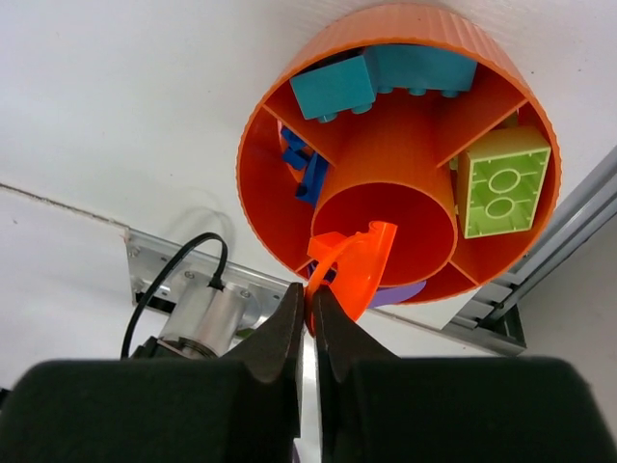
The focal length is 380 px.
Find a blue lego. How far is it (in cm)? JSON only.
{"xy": [341, 86], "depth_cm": 15.2}
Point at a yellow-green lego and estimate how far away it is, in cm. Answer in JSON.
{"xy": [502, 168], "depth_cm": 15.8}
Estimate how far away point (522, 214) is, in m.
0.176
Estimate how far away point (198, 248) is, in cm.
37.4
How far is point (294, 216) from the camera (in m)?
0.240
